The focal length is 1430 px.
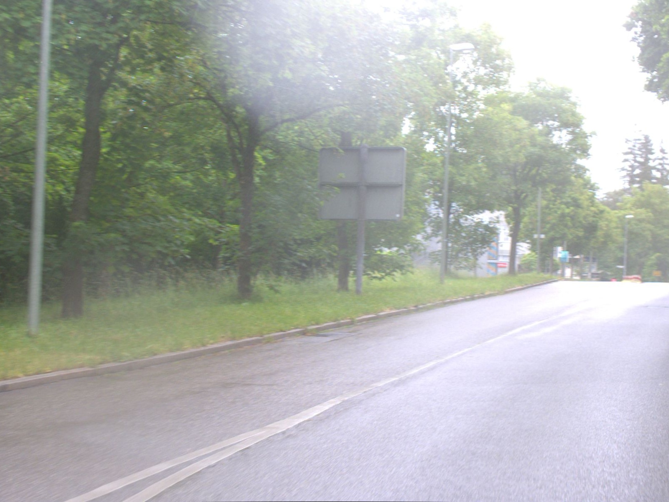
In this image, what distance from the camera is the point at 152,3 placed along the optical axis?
69.7 feet

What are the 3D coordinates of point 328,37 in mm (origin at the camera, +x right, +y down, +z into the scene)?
(-124, -3957, 26736)

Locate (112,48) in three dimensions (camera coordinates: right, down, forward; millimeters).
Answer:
(-3335, -3020, 21471)

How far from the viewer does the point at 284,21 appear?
2389 centimetres

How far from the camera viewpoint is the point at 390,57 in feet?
116

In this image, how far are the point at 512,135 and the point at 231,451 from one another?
55.4 m

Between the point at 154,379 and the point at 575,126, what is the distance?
5936cm

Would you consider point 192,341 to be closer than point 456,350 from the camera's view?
Yes

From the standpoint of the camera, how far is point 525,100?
75.8m

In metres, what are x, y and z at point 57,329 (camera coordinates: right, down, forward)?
(-4.16, 1.16, 21.45)

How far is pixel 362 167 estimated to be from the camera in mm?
39646

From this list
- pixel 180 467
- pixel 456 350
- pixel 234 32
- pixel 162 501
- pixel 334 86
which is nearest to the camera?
pixel 162 501

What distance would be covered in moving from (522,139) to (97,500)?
2245 inches

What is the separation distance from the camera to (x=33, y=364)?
1579 cm

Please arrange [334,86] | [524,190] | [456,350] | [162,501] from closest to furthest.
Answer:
[162,501]
[456,350]
[334,86]
[524,190]

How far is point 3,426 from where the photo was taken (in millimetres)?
11867

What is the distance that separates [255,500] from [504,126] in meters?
57.2

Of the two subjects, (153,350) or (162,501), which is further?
(153,350)

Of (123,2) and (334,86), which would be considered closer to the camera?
(123,2)

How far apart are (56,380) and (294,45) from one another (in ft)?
31.8

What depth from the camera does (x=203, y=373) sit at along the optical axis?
57.4 feet

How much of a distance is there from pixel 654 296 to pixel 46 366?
65.3 metres

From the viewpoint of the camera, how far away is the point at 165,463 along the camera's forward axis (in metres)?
9.71
